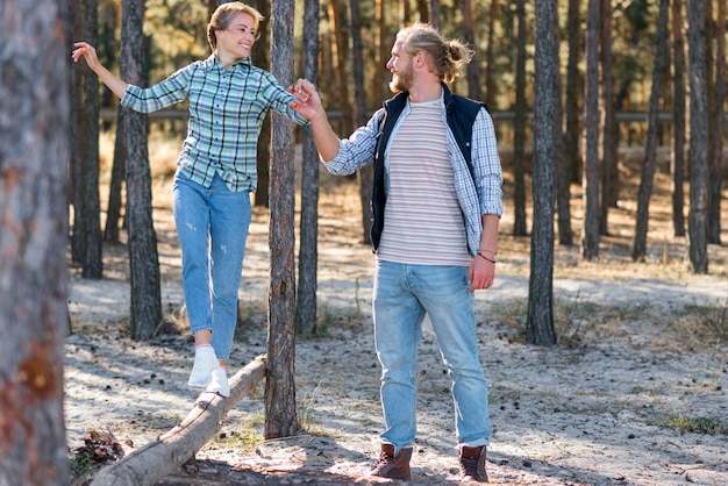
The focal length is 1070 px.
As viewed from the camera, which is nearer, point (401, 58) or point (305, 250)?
point (401, 58)

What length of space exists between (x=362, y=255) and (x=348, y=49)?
15.6m

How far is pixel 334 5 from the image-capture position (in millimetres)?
24891

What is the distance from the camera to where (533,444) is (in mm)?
7559

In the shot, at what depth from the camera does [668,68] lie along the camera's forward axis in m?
30.2

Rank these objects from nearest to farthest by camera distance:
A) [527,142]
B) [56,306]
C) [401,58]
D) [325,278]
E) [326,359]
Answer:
[56,306] → [401,58] → [326,359] → [325,278] → [527,142]

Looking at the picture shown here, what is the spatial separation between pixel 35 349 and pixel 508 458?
4.63 metres

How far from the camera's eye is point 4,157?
296cm

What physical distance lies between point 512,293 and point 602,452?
682cm

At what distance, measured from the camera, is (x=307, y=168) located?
1162 centimetres

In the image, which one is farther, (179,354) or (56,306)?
(179,354)

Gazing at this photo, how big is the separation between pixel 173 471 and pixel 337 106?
1184 inches

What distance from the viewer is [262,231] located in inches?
832

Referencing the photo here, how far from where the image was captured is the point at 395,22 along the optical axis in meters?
31.3

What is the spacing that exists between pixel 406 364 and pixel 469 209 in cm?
88

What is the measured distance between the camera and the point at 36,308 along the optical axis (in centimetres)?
304

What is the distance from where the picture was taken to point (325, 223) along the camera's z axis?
2294 cm

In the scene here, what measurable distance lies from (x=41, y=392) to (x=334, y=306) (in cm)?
1010

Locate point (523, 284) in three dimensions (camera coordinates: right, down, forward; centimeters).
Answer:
(221, 57, 1480)

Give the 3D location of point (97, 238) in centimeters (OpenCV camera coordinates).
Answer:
(-376, -6, 1510)

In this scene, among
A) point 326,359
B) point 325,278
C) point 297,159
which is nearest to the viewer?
point 326,359

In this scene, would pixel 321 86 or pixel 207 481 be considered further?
pixel 321 86

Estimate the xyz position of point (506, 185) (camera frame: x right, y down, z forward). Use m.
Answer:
(4.00, -1.62, 30.06)
